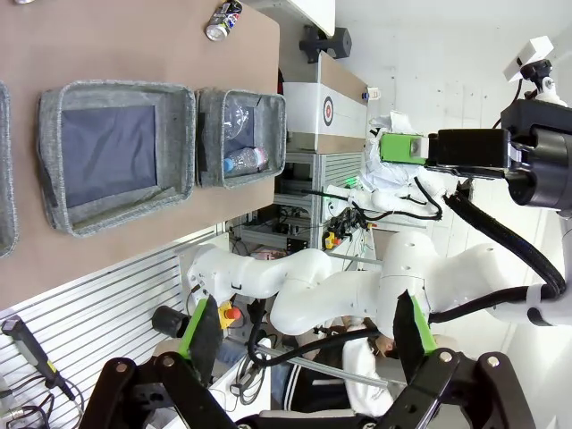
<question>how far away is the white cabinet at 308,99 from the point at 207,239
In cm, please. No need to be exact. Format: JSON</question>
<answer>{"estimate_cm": 109}</answer>
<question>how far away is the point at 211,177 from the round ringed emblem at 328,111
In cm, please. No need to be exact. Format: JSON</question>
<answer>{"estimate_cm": 136}</answer>
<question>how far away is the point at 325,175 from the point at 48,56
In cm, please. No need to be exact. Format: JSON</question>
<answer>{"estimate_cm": 171}</answer>
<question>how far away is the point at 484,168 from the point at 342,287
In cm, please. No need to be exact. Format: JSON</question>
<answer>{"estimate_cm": 58}</answer>
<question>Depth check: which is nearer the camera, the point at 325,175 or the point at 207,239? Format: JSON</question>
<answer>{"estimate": "point at 207,239"}</answer>
